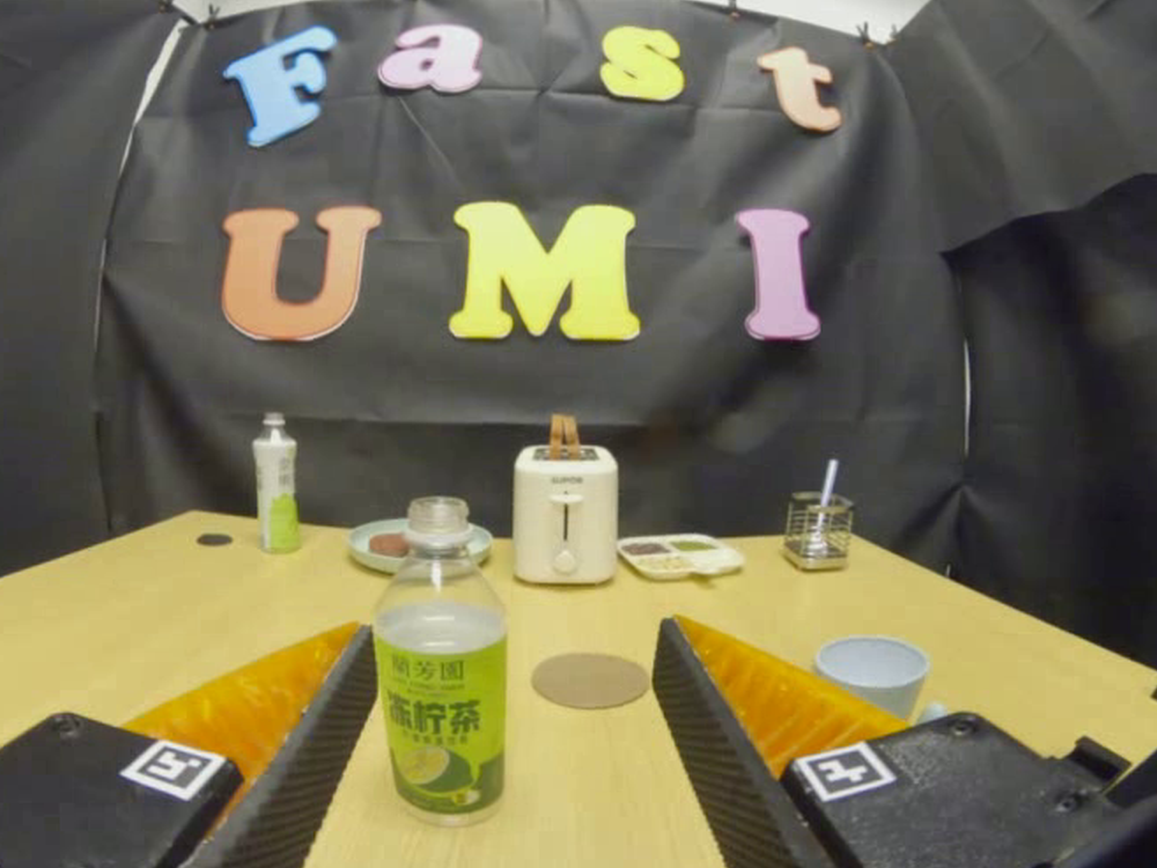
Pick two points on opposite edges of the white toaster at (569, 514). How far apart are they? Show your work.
Real size ≈ 12.1 cm
Endpoints: (513, 514), (617, 514)
Apparent size = 617 − 513 = 104 px
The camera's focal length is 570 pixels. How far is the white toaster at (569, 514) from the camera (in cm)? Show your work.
Distance from the camera = focal length × real size ÷ apparent size = 570 × 12.1 ÷ 104 = 66.3 cm
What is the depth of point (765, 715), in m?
0.091
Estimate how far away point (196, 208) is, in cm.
91.0
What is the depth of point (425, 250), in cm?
98.4
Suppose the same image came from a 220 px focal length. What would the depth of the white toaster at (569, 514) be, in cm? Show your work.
Distance from the camera = focal length × real size ÷ apparent size = 220 × 12.1 ÷ 104 = 25.6 cm
